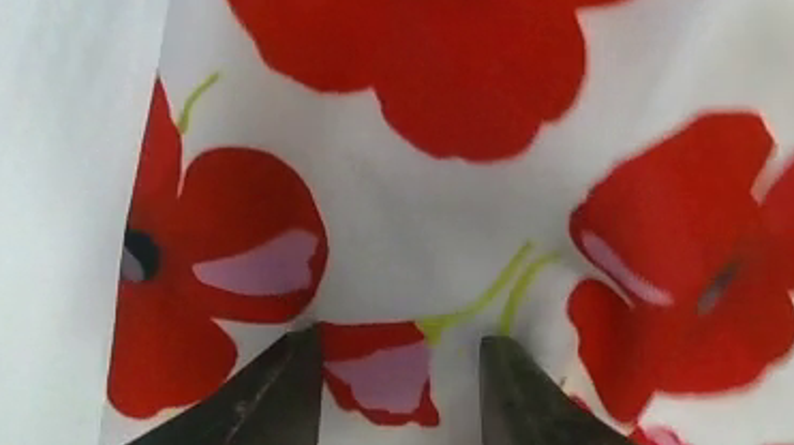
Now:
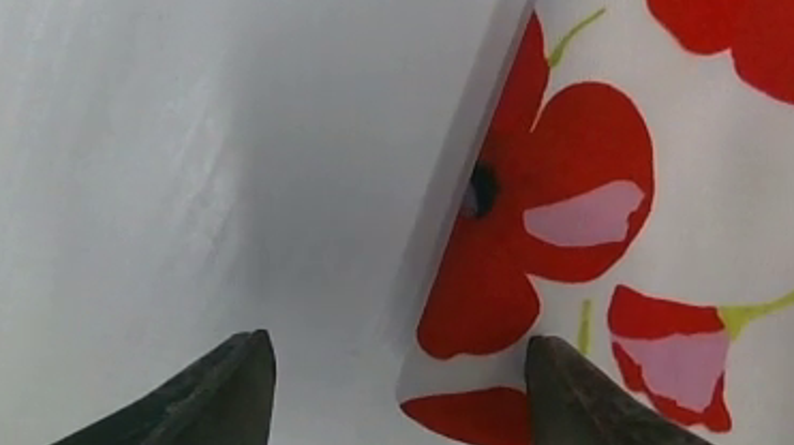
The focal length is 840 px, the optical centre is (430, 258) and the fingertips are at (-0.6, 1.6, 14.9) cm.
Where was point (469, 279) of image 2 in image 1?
[153, 337]
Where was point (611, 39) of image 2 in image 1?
[235, 100]
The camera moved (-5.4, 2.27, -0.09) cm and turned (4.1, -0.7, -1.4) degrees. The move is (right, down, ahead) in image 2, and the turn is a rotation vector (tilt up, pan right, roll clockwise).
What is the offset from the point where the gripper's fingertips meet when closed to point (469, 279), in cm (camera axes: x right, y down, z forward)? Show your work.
Same point in image 1: (153, 337)
Lens distortion: small
Corrected for the turn = (153, 337) rotated by (-4.1, 0.7, 1.4) degrees = (159, 391)
Disparity in x = 159 - 469 = -310 px
Pixels from centre = 159 - 430 = -271 px
Depth = (focal length × move right - pixels from centre × move ahead) / disparity = (840 × (-5.4) - (-271) × (-0.09)) / (-310) = (-4536 - 24.39) / (-310) = -4560.39 / (-310) = 14.7 cm
Right of the camera = (x - centre x) × depth / focal length = (469 - 430) × 14.7 / 840 = 0.7 cm
Down from the camera = (y - centre y) × depth / focal length = (279 - 258) × 14.7 / 840 = 0.4 cm
Offset = (right, down, depth) - fingertips = (0.7, 0.4, 14.7) - (-0.6, 1.6, 14.9) = (1.3, -1.2, -0.2) cm
Between the fingers? maybe
